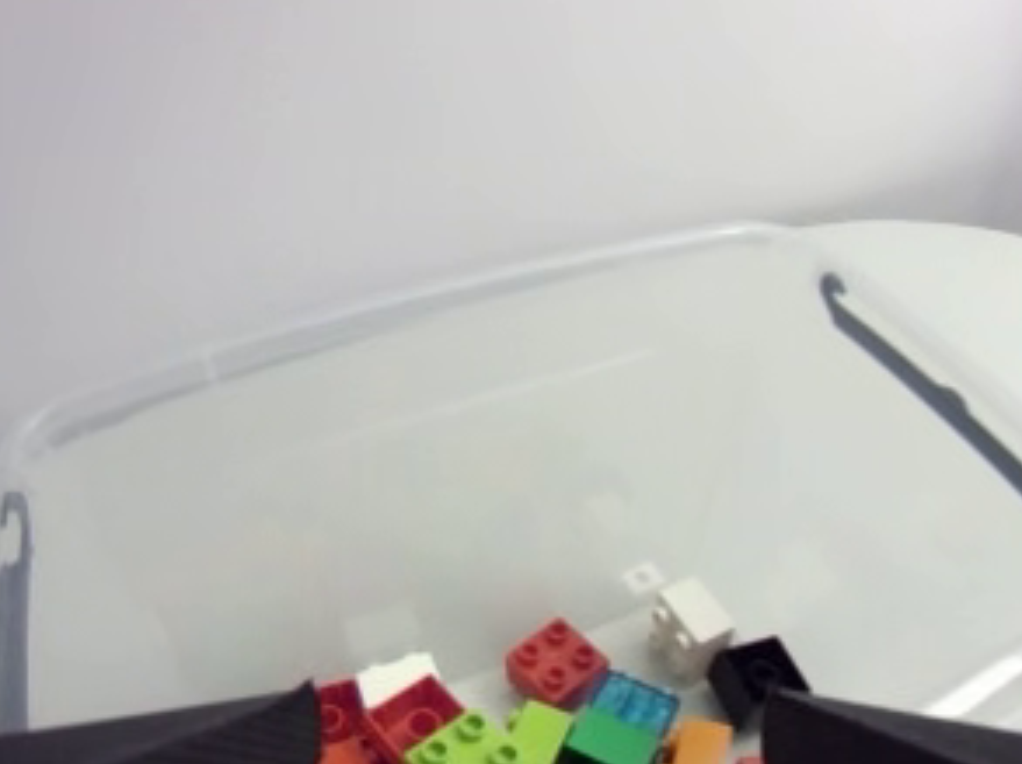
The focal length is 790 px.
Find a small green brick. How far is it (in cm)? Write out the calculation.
Location: (608, 748)
Edges: (568, 735), (651, 762)
Size in the image = √((651 − 568)² + (762 − 735)²) = 87 px
Actual size ≈ 3.3 cm
Depth = focal length × actual size ÷ size in the image = 790 × 3.3 ÷ 87 = 30.0 cm
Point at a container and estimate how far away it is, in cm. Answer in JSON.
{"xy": [427, 472], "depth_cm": 27.0}
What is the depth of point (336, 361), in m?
0.233
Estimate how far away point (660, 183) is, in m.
0.586
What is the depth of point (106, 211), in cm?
39.9
